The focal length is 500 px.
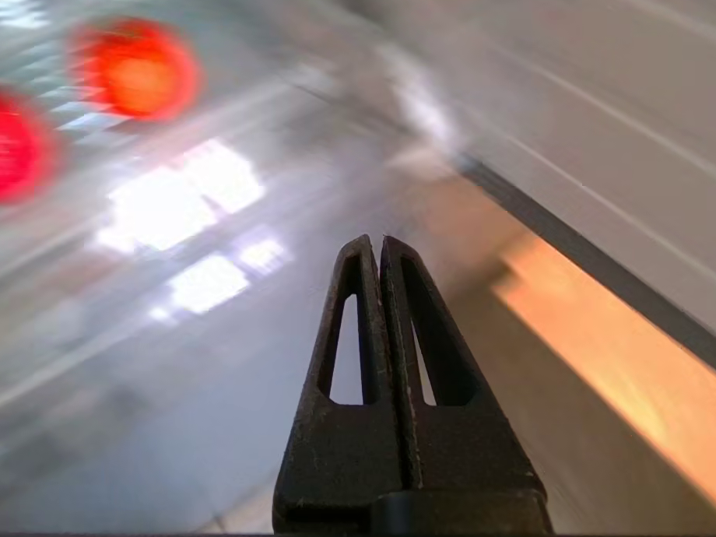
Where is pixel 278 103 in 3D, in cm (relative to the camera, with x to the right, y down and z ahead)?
(-7.4, -15.0, 44.8)

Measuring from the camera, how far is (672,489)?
1022 mm

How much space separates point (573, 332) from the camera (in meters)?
1.224

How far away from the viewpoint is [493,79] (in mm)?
301

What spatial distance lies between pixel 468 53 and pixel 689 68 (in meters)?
0.126

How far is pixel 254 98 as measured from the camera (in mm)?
435

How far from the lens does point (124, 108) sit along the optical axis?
1.231ft

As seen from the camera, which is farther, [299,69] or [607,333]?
[607,333]

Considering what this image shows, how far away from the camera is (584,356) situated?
1.187 meters

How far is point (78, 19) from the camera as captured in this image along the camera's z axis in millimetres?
357

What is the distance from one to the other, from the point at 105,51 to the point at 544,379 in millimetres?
1091

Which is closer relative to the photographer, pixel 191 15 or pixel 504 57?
pixel 504 57

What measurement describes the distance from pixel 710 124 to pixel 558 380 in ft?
3.400

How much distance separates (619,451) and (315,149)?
98.8 centimetres

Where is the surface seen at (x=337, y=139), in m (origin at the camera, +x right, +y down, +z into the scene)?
(-0.020, -0.117, 0.451)

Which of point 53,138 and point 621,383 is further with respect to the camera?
point 621,383

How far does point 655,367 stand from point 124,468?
1128 mm

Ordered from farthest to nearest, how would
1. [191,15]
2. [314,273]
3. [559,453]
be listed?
1. [559,453]
2. [314,273]
3. [191,15]

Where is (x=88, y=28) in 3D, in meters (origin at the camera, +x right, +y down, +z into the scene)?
(-0.203, -0.180, 0.360)

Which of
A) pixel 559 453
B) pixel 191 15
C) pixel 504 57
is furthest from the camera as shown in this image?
pixel 559 453

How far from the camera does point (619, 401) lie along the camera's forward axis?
112.5cm

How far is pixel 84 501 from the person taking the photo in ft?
1.937

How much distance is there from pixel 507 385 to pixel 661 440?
329 millimetres
